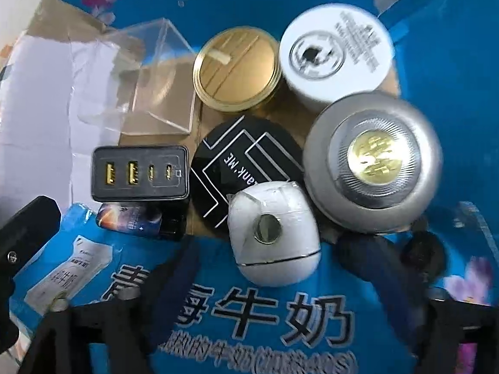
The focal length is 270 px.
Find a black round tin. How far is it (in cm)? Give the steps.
Pixel: (241, 165)
Endpoints: (191, 200), (291, 136)
Size in the image = √((291 - 191)² + (200 - 136)²) = 119 px
Real size ≈ 7.3 cm
Distance = focal length × real size / size in the image = 270 × 7.3 / 119 = 16.6 cm
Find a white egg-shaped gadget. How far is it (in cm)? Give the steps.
Pixel: (273, 234)
Endpoints: (231, 244), (316, 224)
Size in the image = √((316 - 231)² + (244 - 224)²) = 87 px
Real size ≈ 4.4 cm
Distance = focal length × real size / size in the image = 270 × 4.4 / 87 = 13.7 cm
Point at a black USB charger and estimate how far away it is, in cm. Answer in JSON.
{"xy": [139, 174], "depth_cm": 12.9}
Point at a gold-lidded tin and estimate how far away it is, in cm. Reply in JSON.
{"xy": [236, 68], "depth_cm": 16.3}
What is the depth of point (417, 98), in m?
0.156
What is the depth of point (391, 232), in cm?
11.8
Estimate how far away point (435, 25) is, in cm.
13.3
